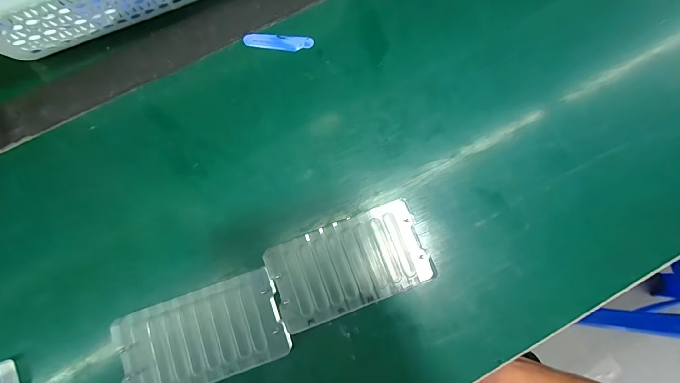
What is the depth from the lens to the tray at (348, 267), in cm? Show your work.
Edge pixels: (278, 308), (426, 249)
True size across the line of sight ≈ 12.6 cm
Apparent size = √((426 - 278)² + (308 - 249)²) = 159 px
Focal length ≈ 320 px
Depth = focal length × true size / apparent size = 320 × 12.6 / 159 = 25.4 cm
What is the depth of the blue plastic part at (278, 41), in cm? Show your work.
Edge pixels: (242, 40), (313, 44)
True size across the line of sight ≈ 6.5 cm
Apparent size = √((313 - 242)² + (44 - 40)²) = 71 px
Depth = focal length × true size / apparent size = 320 × 6.5 / 71 = 29.3 cm
